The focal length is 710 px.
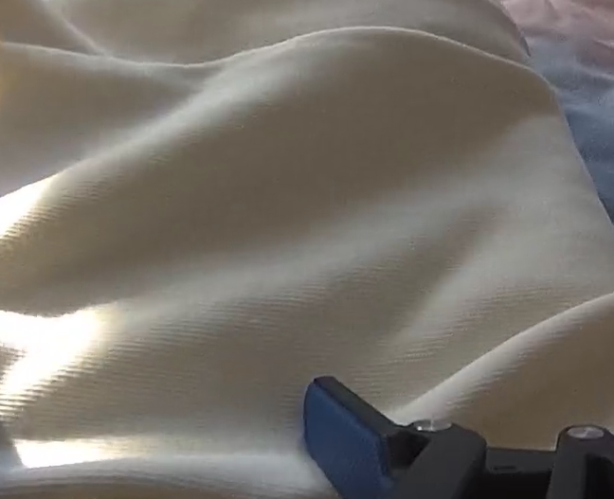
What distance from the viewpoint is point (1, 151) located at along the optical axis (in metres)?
0.212

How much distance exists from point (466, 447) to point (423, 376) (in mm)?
83

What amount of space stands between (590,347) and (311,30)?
0.148 m

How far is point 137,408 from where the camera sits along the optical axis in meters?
0.158

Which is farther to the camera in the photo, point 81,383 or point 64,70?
point 64,70

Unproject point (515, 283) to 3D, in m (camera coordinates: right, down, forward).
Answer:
(0.059, 0.010, 0.193)

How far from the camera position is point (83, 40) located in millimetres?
250

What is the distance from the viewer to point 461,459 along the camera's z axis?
0.091 m

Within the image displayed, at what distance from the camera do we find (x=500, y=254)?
201 mm

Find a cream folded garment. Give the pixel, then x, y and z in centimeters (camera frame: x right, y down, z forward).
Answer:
(223, 171), at (-2.4, -2.3, 20.6)

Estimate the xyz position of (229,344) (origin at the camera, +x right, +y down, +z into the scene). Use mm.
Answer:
(-18, 23, 171)

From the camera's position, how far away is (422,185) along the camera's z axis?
0.219 meters

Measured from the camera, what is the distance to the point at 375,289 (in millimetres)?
188

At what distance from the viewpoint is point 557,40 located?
1.206ft

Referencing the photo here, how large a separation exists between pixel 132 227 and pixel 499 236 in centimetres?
10.8

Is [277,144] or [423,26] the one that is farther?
[423,26]

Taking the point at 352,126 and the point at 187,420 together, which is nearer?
the point at 187,420

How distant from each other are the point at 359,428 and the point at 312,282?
0.074 m
